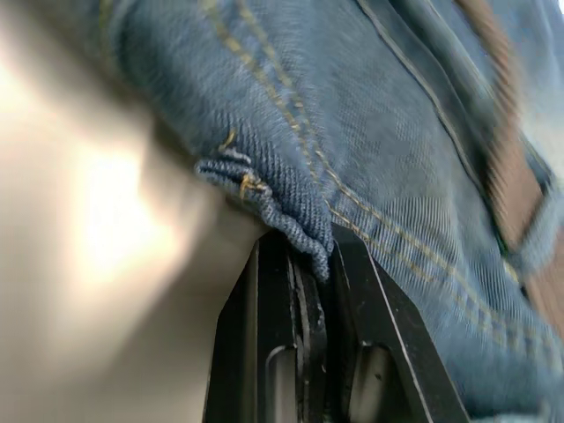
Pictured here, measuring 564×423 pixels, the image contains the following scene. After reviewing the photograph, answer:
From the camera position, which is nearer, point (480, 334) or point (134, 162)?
point (134, 162)

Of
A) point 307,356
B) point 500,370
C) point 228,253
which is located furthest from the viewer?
point 500,370

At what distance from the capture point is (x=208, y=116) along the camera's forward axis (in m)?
0.062

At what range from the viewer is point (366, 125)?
104 millimetres

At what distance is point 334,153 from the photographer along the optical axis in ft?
0.309

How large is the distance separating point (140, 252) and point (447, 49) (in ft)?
0.386

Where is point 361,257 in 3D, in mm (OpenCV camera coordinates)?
(16, 10, 70)

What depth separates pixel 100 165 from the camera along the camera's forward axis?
72mm

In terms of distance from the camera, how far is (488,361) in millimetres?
109

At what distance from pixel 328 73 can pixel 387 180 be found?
36 mm

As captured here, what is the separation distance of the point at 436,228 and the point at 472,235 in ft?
0.083

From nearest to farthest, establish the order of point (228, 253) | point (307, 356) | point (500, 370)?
point (307, 356) → point (228, 253) → point (500, 370)

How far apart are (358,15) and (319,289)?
8.7 cm

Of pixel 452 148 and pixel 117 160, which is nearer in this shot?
pixel 117 160

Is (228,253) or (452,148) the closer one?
(228,253)

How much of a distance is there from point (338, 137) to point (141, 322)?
6.8cm

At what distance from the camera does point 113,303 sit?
0.073m

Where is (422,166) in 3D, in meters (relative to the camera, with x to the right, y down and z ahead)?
(0.045, -0.013, 0.111)

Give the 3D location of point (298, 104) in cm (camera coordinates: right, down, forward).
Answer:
(0.4, -2.6, 8.5)

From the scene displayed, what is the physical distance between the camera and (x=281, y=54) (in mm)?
79

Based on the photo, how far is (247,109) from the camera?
0.218ft

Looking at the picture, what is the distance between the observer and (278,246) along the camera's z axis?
0.068m

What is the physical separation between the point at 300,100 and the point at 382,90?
0.122 feet
